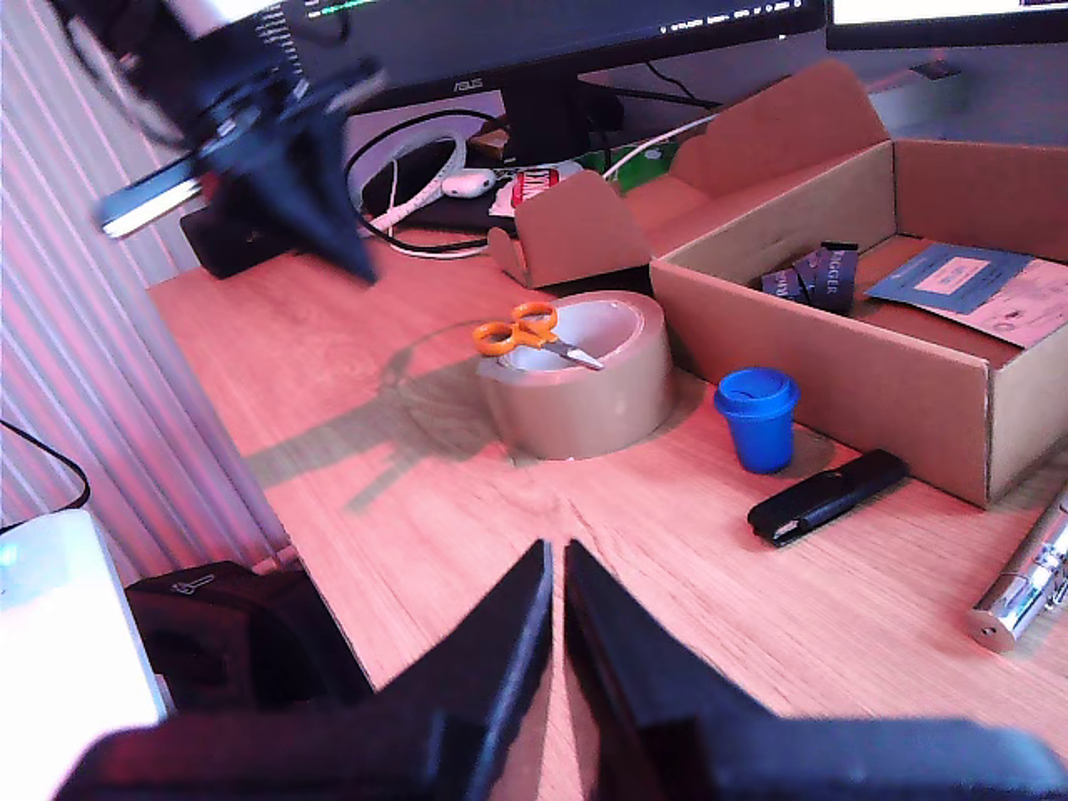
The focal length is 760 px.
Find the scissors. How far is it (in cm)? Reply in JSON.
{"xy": [533, 331], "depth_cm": 42.8}
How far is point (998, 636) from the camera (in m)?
0.250
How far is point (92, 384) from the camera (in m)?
1.120
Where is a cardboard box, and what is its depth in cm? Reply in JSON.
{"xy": [868, 299], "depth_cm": 46.2}
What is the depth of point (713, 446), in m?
0.387
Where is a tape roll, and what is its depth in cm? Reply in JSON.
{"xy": [576, 401], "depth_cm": 38.5}
